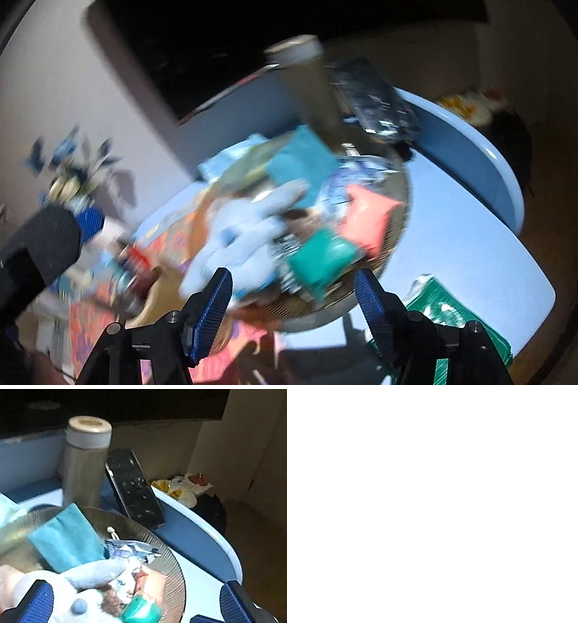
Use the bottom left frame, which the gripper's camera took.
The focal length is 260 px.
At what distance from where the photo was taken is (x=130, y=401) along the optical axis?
52.8cm

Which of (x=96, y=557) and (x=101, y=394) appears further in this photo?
(x=101, y=394)

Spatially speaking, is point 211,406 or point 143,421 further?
point 211,406

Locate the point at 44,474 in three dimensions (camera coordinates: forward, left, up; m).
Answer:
(0.578, 0.236, 0.078)

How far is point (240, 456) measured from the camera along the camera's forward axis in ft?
6.10

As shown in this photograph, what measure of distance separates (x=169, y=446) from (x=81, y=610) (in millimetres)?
840

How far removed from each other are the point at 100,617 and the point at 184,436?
927 mm

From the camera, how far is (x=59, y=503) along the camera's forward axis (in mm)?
523

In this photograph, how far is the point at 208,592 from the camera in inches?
16.23

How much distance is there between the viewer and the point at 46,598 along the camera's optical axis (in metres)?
0.11

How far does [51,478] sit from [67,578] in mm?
390

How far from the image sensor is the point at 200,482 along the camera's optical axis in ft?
3.95

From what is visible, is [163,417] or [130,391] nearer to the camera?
[130,391]

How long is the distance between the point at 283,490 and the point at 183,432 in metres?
1.69

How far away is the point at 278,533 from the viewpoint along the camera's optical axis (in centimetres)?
223.4

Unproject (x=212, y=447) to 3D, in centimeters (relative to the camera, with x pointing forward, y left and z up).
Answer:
(137.0, -38.9, 33.1)

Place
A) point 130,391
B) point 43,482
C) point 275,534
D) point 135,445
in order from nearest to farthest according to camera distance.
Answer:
point 130,391, point 43,482, point 135,445, point 275,534

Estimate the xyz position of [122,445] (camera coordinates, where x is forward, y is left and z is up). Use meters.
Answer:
(0.743, 0.063, 0.179)

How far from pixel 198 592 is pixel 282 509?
2250mm

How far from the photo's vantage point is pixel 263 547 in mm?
1993

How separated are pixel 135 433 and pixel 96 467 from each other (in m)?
0.40

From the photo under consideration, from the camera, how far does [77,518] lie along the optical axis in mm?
391

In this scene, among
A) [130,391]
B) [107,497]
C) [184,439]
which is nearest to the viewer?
[107,497]
